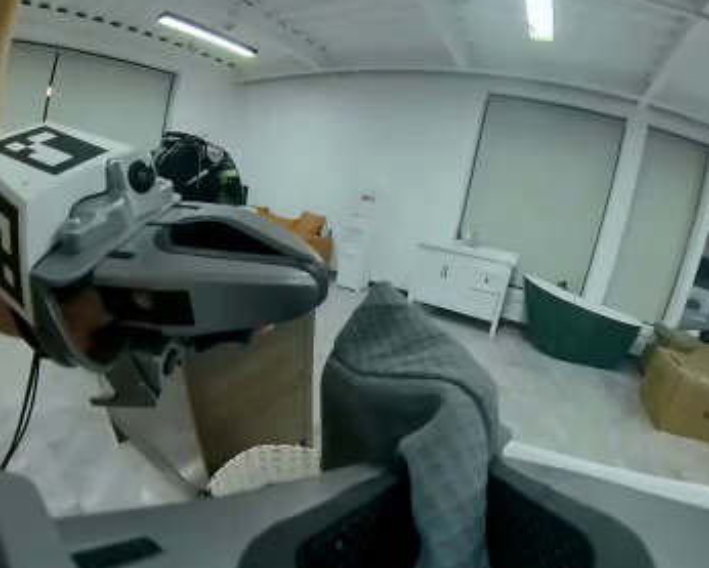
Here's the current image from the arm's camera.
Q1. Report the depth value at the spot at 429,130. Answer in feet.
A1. ~11.3 ft

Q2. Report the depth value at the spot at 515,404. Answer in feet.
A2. ~5.6 ft

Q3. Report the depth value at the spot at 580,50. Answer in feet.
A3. ~6.4 ft

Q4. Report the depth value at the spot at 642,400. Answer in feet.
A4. ~5.4 ft

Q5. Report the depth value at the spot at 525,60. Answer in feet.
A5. ~8.3 ft

